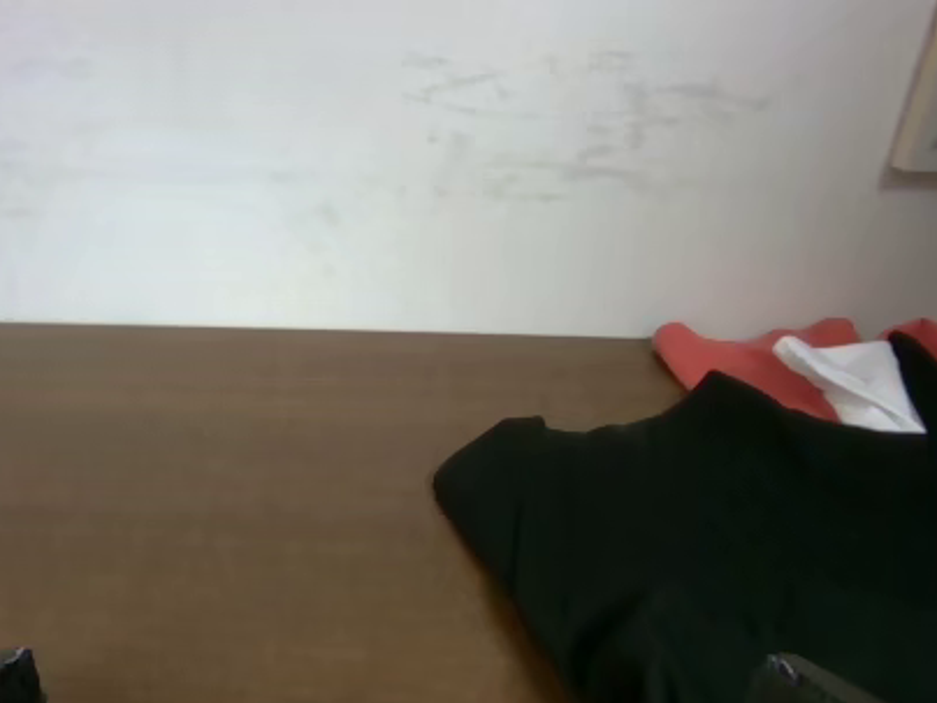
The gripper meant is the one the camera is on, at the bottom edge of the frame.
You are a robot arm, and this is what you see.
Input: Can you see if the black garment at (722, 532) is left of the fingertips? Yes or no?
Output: No
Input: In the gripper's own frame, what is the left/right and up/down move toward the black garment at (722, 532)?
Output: Right: 165 mm, down: 141 mm
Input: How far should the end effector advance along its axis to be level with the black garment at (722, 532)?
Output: 251 mm
